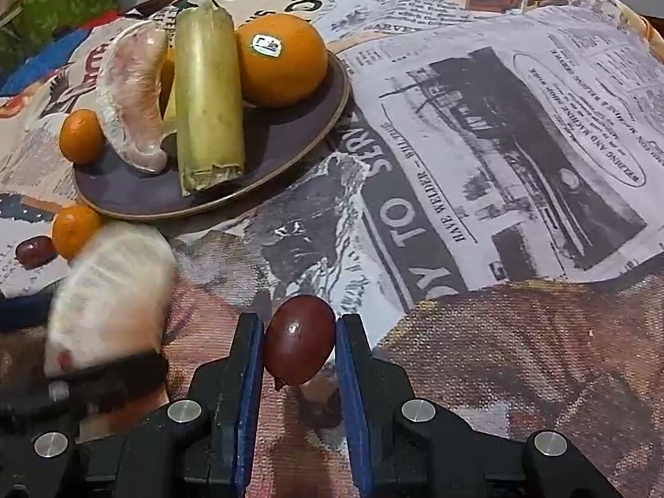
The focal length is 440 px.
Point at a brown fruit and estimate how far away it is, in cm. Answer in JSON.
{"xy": [301, 330], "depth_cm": 11.9}
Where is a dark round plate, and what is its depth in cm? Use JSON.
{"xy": [277, 136], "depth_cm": 26.3}
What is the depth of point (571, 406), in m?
0.130
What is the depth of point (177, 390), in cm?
16.1
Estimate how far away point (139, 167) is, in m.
0.262
